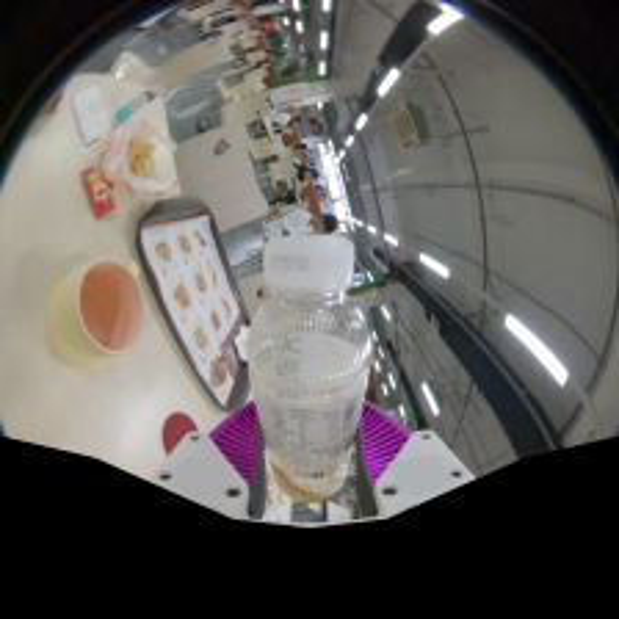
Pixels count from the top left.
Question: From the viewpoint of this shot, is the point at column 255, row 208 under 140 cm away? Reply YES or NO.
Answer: YES.

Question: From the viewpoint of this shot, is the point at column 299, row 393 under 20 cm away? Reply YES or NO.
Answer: YES.

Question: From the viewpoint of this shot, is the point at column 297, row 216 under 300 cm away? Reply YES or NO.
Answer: YES.

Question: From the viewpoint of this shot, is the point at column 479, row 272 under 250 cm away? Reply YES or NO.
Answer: NO.

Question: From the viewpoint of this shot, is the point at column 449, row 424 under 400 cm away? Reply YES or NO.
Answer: NO.

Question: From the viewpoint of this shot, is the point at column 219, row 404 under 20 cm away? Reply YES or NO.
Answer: NO.

